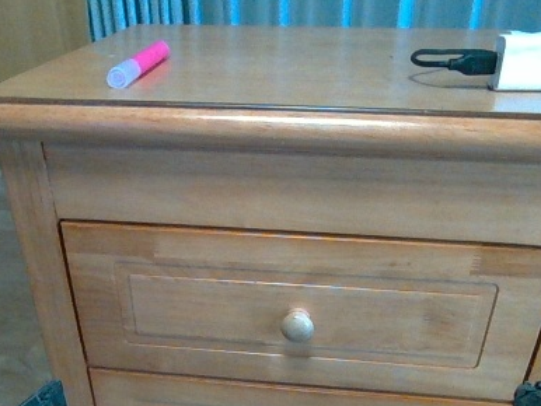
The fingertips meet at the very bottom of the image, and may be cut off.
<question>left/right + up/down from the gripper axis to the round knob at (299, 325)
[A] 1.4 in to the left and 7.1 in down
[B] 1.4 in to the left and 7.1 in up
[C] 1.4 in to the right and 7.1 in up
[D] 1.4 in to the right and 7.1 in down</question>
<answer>[D]</answer>
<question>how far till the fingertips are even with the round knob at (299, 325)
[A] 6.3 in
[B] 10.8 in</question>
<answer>[B]</answer>
